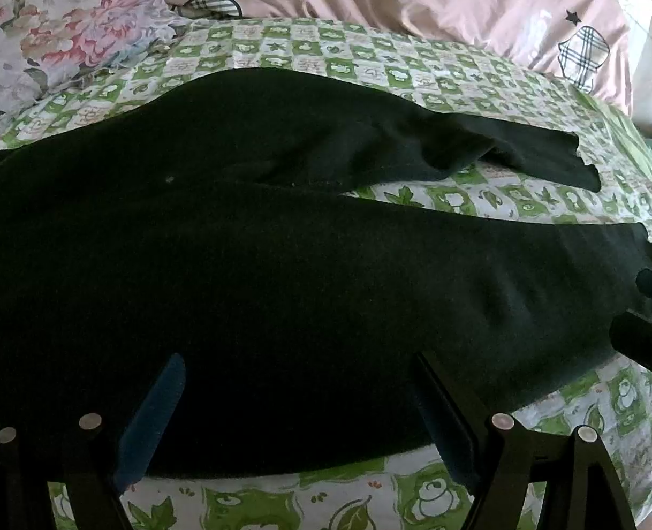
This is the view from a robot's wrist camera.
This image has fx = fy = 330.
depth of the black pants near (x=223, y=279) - 147 mm
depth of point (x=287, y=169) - 220 mm
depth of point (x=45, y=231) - 145 mm
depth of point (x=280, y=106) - 245 mm
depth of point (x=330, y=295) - 154 mm
